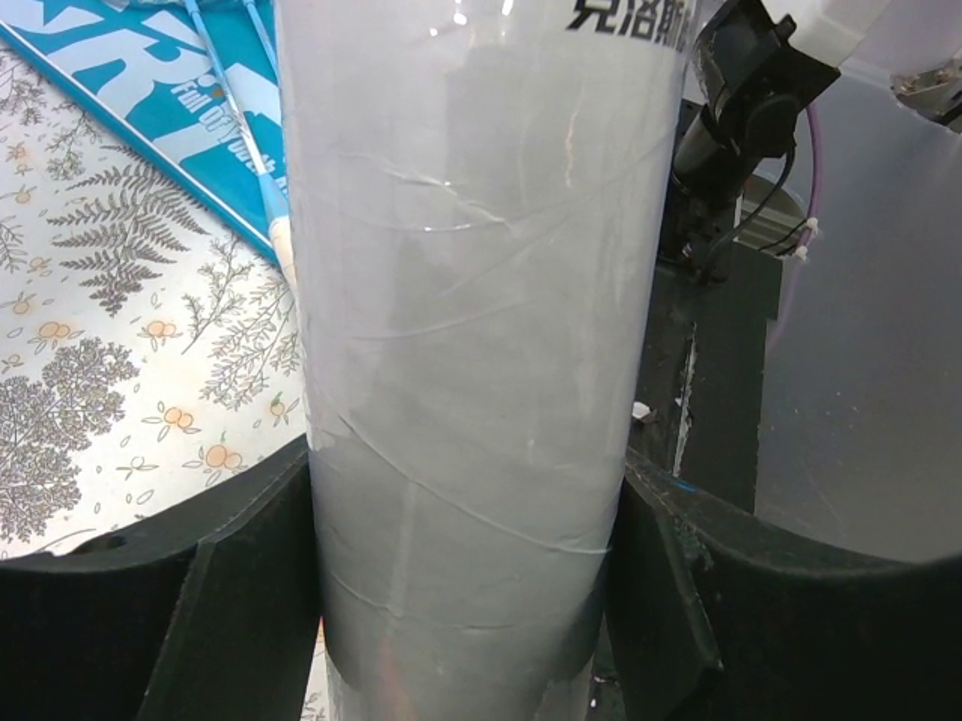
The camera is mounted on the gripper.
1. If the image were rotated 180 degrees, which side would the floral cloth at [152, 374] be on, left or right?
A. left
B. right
B
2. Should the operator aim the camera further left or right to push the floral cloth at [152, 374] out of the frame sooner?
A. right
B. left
A
